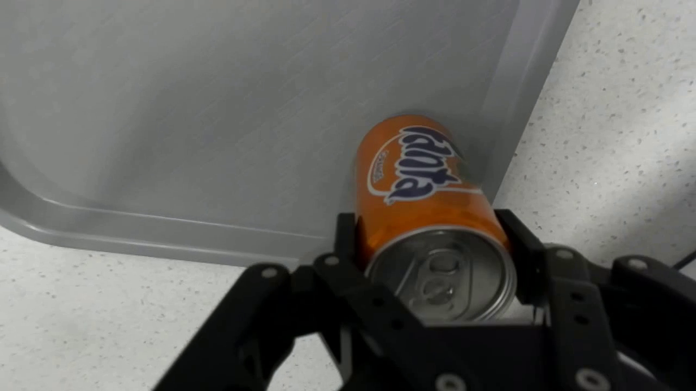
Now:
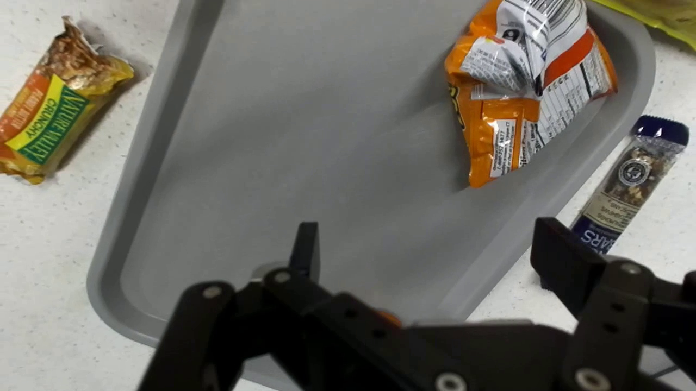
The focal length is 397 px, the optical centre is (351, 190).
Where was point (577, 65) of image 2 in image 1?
out of view
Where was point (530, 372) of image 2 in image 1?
on the gripper
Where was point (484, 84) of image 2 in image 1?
out of view
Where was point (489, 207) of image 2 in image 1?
out of view
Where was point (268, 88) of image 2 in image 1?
out of view
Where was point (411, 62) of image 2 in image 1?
out of view
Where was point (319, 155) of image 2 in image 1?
out of view
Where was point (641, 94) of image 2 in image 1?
out of view
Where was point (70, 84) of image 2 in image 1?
out of view
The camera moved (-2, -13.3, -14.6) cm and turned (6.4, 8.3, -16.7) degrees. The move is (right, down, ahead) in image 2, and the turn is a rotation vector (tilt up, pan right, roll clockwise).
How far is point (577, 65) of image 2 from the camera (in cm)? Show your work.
In image 1: out of view, so can't triangulate
Estimated depth ≈ 24.2 cm
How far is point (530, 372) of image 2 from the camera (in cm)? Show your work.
In image 1: it moves with the camera, so can't triangulate
Estimated depth ≈ 8.0 cm
